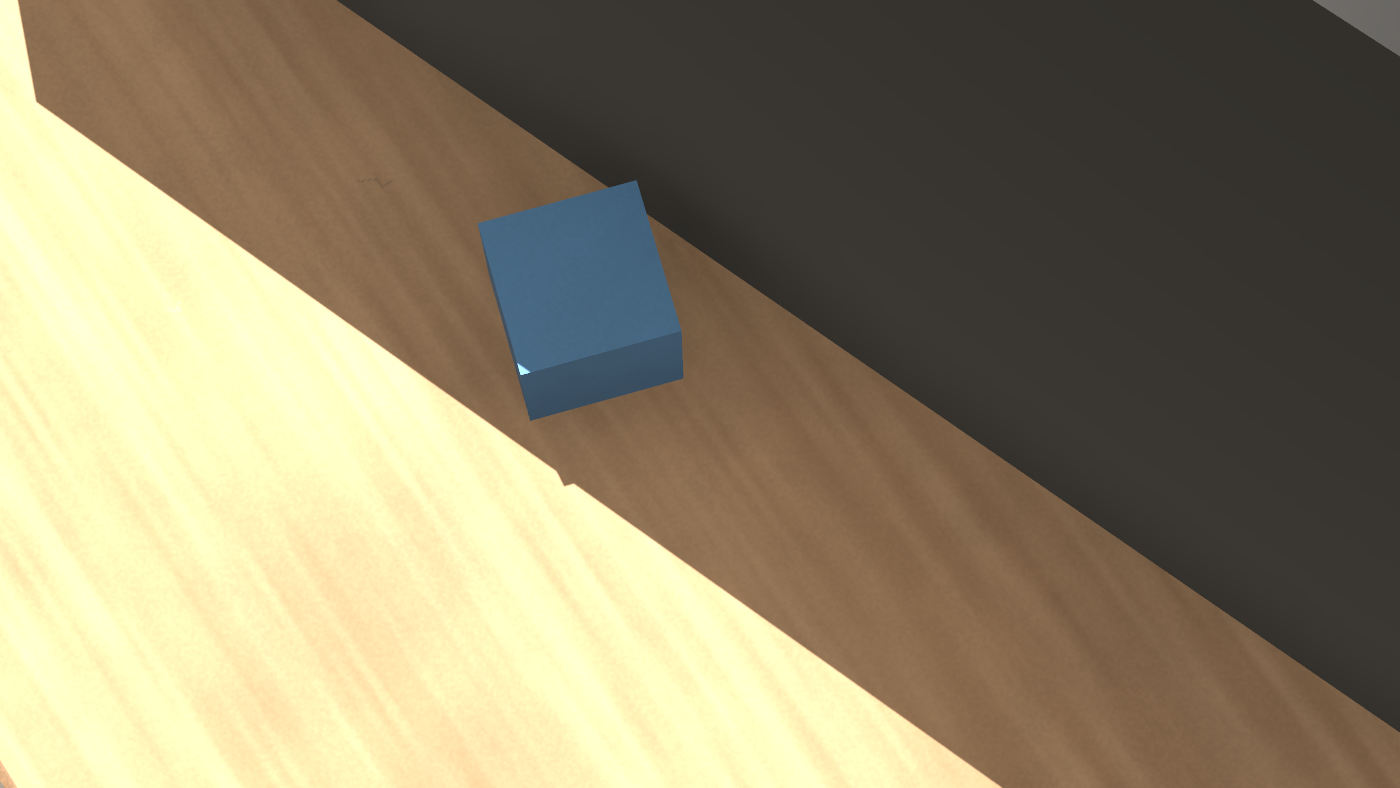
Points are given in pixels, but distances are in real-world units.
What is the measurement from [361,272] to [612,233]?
53mm

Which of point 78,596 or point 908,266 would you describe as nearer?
point 908,266

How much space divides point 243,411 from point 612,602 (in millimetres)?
72

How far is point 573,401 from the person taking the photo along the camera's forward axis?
546 mm

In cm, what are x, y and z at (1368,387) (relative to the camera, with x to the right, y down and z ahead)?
(8.7, -0.1, 41.3)

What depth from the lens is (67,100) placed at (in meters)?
0.57

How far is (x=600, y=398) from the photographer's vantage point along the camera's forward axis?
1.800 feet

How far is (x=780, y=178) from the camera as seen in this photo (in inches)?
19.52

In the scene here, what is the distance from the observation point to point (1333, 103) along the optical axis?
0.35 m

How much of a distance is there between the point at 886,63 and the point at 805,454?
133mm

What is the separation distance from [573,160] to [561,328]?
0.05m

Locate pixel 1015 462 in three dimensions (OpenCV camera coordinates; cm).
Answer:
(5.4, 1.2, 54.4)

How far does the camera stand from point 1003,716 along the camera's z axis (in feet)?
1.75

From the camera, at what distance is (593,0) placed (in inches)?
18.94

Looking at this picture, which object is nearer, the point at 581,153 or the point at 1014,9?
the point at 1014,9

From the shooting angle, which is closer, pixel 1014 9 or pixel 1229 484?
pixel 1014 9

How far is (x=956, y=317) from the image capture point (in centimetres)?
49.8

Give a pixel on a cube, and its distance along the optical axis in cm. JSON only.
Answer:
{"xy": [583, 300], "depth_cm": 52.7}
